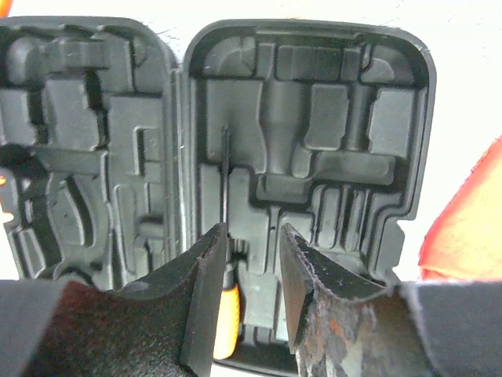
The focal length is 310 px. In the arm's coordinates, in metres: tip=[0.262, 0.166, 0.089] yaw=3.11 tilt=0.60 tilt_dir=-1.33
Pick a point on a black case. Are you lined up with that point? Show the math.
Black case: at (110, 151)
Spot straight below the gripper: (269, 194)
Offset right in the image ≈ -0.117 m
Offset up in the image ≈ 0.025 m
Image right, in the arm's axes = (cos(yaw), sin(yaw)) = (cos(3.11), sin(3.11)) = (-1.000, 0.032)
Image up, in the arm's axes = (-sin(yaw), cos(yaw)) = (-0.032, -1.000)
Move = offset right · image right + offset up · image up = -0.117 · (-1.000, 0.032) + 0.025 · (-0.032, -1.000) = (0.116, -0.029) m
Goal = tip + move = (0.262, 0.166) + (0.116, -0.029) = (0.378, 0.137) m
Length of the move = √(0.116² + (-0.029)²) = 0.120 m
Lined up (within 0.02 m)? 0.120 ≥ 0.02, so no
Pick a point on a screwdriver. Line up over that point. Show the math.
Screwdriver: at (229, 314)
Spot straight below the gripper: (269, 194)
Offset right in the image ≈ -0.030 m
Offset up in the image ≈ -0.098 m
Image right, in the arm's axes = (cos(yaw), sin(yaw)) = (cos(3.11), sin(3.11)) = (-1.000, 0.032)
Image up, in the arm's axes = (-sin(yaw), cos(yaw)) = (-0.032, -1.000)
Move = offset right · image right + offset up · image up = -0.030 · (-1.000, 0.032) + (-0.098) · (-0.032, -1.000) = (0.033, 0.097) m
Goal = tip + move = (0.262, 0.166) + (0.033, 0.097) = (0.295, 0.263) m
Length of the move = √(0.033² + 0.097²) = 0.102 m
Lined up to begin with (within 0.02 m)? 0.102 ≥ 0.02, so no
